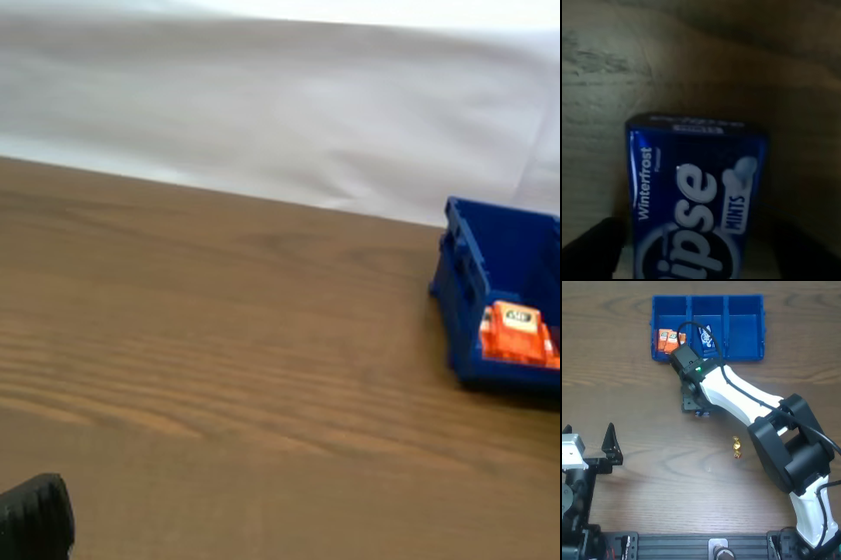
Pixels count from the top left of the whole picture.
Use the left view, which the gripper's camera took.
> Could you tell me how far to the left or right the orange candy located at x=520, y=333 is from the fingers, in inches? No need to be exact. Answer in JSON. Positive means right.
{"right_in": 5}
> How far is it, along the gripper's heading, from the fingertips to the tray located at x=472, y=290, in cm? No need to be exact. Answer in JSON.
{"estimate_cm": 28}
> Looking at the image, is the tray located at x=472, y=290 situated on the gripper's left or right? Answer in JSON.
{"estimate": "right"}
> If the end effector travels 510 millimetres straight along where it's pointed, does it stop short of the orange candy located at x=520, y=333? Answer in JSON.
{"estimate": false}
